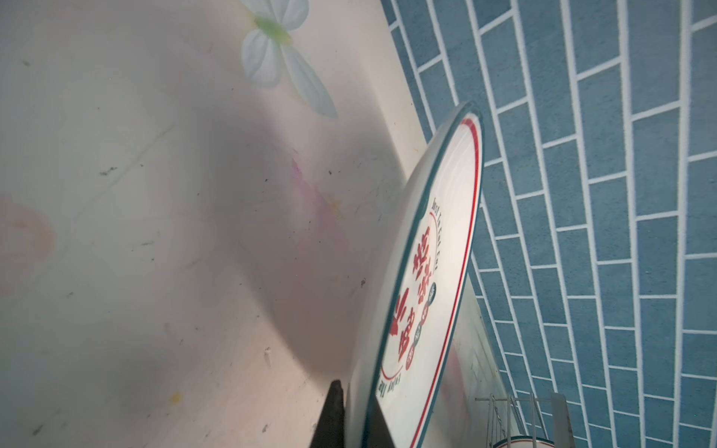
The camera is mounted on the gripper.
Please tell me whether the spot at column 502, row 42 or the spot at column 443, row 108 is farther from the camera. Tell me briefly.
The more distant is the spot at column 443, row 108.
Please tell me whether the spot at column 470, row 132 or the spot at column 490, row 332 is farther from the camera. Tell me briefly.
The more distant is the spot at column 490, row 332.
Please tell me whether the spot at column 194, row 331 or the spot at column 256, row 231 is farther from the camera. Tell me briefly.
The more distant is the spot at column 256, row 231.
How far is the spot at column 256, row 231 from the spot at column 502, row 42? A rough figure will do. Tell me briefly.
Best guess: 36 centimetres.
